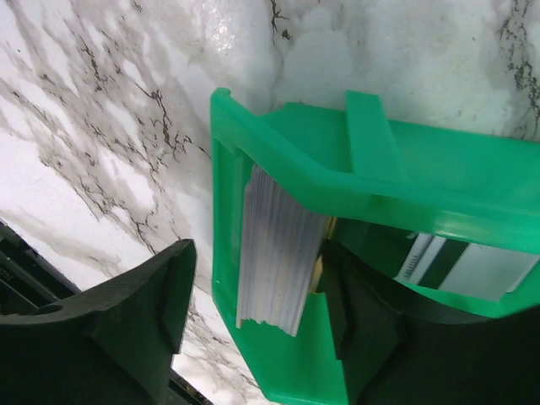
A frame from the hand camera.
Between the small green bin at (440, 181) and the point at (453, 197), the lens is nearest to the point at (453, 197).
